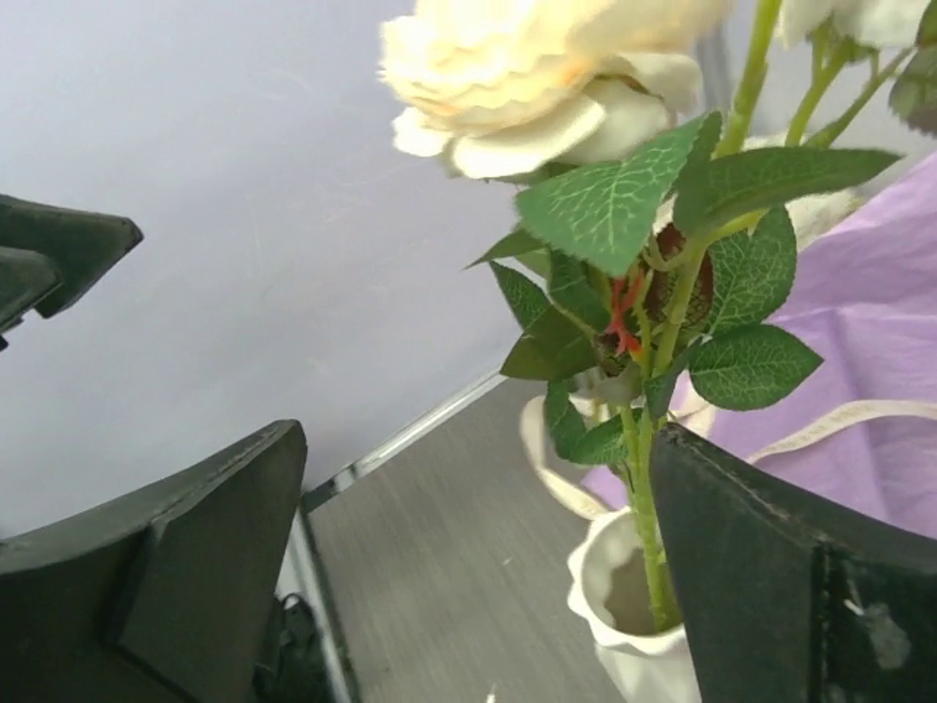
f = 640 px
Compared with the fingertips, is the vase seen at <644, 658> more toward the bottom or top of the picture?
Bottom

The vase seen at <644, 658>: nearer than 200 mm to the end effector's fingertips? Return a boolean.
True

